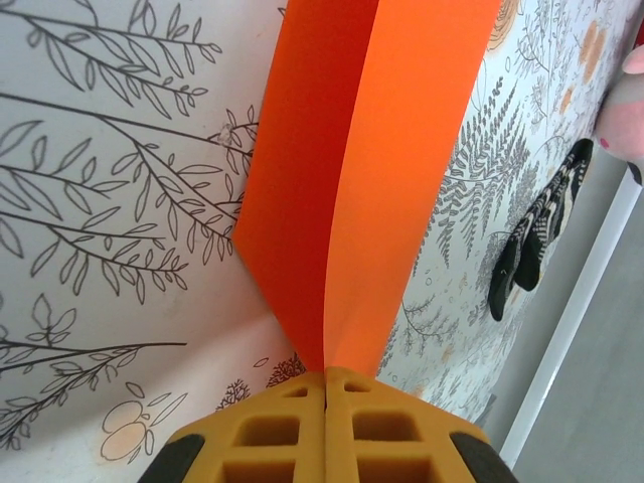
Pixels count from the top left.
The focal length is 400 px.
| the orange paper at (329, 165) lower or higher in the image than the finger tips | higher |
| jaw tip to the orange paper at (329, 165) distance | 5.3 centimeters |
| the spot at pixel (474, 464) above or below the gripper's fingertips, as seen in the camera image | below |
